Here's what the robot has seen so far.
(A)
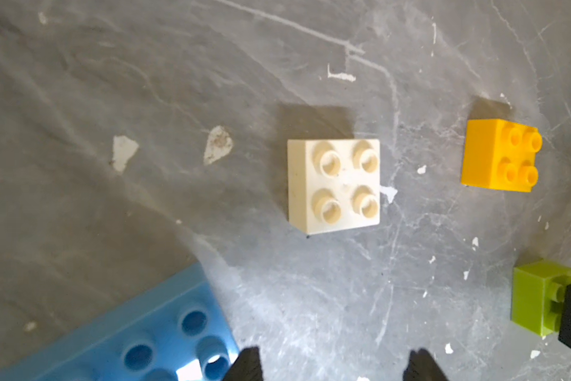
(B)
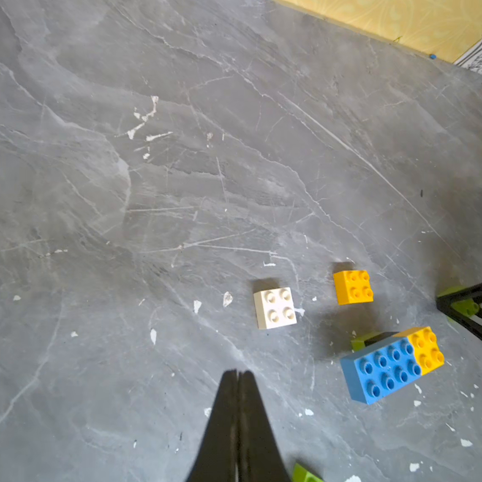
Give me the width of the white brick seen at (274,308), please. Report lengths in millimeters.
About 36mm
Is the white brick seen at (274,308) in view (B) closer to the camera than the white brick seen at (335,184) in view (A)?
No
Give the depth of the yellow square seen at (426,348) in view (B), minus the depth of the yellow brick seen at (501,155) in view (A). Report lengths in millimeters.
84mm
